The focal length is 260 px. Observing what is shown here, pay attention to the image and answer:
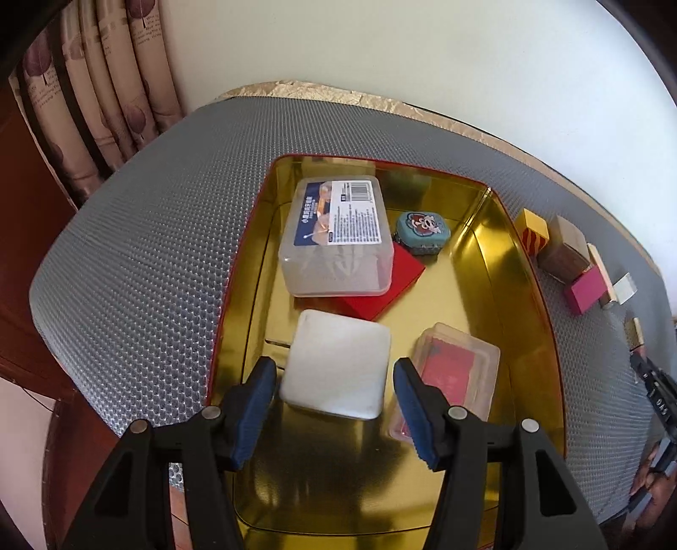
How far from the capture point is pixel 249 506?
10.4 centimetres

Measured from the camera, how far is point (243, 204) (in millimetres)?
210

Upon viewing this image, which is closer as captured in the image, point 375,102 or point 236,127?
point 236,127

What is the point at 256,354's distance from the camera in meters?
0.14

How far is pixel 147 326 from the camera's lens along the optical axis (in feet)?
0.50

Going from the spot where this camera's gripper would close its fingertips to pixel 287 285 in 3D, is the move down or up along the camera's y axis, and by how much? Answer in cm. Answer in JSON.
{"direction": "up", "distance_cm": 3.8}

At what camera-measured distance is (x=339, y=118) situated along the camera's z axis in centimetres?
30.8

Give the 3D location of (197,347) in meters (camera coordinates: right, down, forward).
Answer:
(-0.088, 0.036, 0.148)

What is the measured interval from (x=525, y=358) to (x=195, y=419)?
7.01 inches

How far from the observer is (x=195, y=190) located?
0.22 metres

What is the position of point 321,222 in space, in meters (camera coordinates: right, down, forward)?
(-0.006, -0.038, 0.139)

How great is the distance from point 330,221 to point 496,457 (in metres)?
0.14

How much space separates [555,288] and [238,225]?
30.1cm

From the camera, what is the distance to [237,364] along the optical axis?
12.2cm

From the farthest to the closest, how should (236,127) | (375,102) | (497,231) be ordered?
(375,102) → (236,127) → (497,231)

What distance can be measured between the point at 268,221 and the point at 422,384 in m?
0.14

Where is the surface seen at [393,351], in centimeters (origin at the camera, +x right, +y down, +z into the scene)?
(3.7, 3.7, 15.5)

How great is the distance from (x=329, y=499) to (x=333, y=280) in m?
0.12

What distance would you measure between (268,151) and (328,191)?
0.15m

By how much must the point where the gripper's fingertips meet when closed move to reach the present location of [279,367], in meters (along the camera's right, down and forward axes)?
(-0.031, 0.010, 0.014)

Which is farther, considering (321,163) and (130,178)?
(130,178)

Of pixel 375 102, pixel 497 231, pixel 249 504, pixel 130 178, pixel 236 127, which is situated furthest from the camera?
pixel 375 102

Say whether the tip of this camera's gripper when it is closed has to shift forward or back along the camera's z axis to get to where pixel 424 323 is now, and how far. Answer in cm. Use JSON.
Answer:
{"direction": "forward", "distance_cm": 3.5}

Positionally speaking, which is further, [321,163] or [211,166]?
[211,166]

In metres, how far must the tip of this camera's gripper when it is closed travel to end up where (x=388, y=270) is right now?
0.06

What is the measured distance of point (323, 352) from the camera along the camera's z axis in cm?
12.0

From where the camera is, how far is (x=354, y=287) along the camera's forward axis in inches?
5.59
